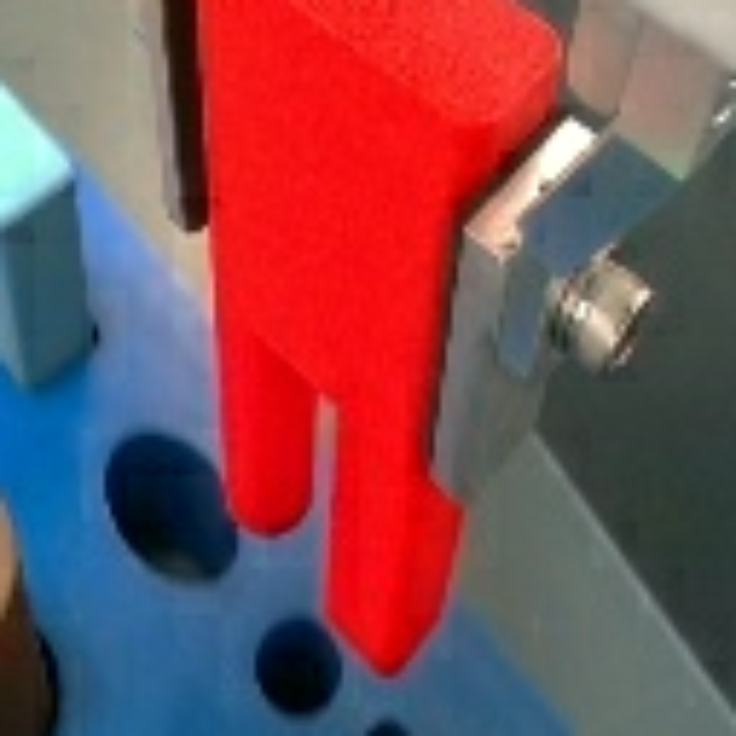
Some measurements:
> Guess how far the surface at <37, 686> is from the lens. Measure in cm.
Its depth is about 20 cm.
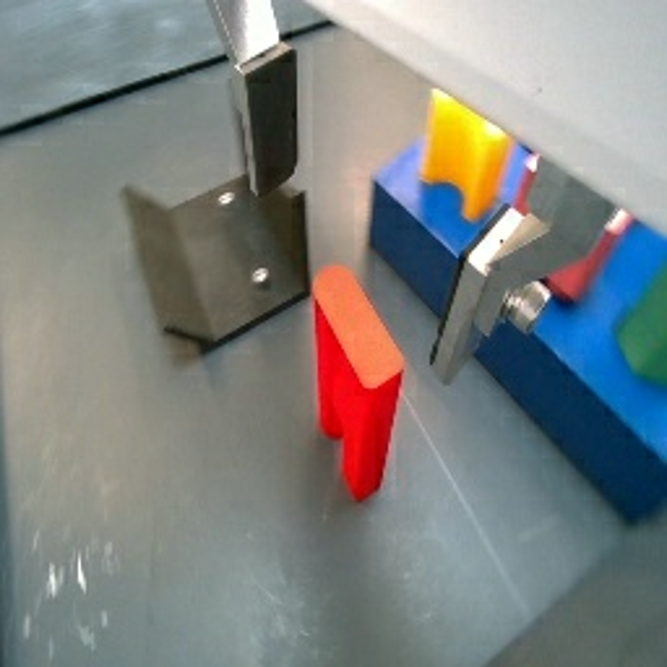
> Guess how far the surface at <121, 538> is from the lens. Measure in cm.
Its depth is about 24 cm.
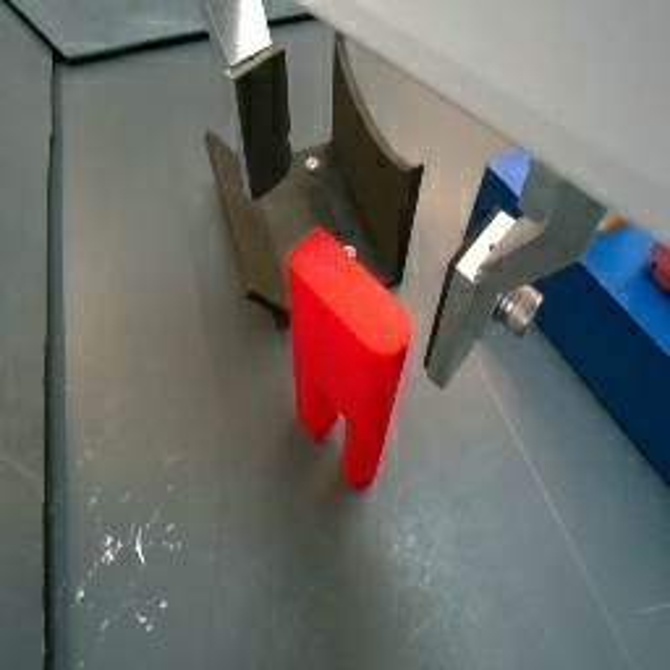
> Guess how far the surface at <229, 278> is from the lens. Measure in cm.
Its depth is about 28 cm.
